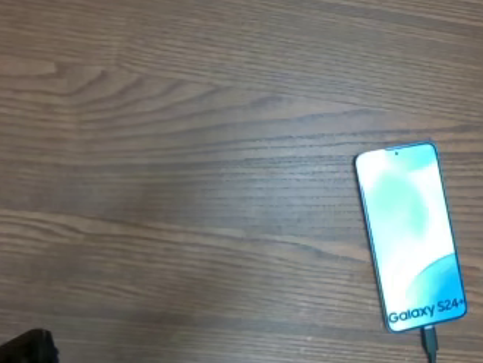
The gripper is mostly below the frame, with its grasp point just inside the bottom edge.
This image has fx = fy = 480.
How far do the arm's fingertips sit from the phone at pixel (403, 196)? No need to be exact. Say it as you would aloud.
thirty-four centimetres
